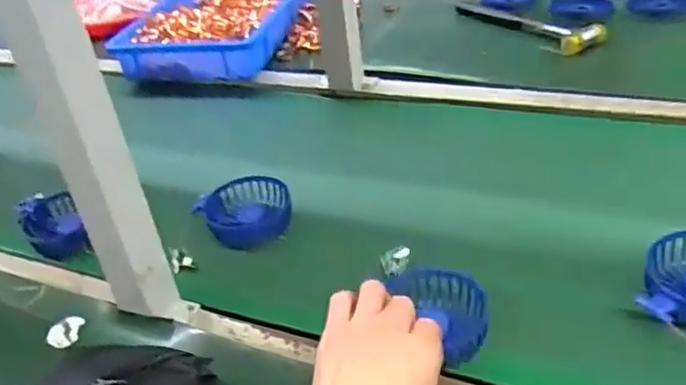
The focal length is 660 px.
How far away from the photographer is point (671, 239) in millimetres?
554

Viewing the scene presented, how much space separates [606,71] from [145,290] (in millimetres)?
737

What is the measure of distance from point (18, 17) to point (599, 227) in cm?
69.0

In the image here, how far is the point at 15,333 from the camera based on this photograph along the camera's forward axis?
574mm

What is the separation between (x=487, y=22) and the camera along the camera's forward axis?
3.292 feet

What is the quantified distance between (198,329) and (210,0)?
0.766 m

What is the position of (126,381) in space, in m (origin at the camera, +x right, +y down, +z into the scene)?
(-0.150, 0.131, 0.449)

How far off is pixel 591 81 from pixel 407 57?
0.265 metres

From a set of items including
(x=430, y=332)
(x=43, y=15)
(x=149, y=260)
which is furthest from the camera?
(x=149, y=260)

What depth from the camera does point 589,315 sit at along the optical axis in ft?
2.655

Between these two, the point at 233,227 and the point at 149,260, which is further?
the point at 233,227

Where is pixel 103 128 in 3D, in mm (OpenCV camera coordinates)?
(-173, -46, 468)

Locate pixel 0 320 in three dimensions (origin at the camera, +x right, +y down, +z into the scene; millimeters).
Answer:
(-313, 117, 586)

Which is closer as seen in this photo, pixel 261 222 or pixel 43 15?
pixel 43 15

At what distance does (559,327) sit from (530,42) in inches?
16.84

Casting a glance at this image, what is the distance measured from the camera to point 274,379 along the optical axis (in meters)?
0.510

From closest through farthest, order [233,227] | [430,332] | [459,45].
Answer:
[430,332]
[233,227]
[459,45]

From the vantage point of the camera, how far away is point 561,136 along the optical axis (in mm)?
835

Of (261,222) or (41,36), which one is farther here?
(261,222)

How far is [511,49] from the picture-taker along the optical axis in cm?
101.0

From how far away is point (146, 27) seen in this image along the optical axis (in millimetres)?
994

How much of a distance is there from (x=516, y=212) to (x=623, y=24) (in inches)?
13.08

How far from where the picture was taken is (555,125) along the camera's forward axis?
0.833 metres
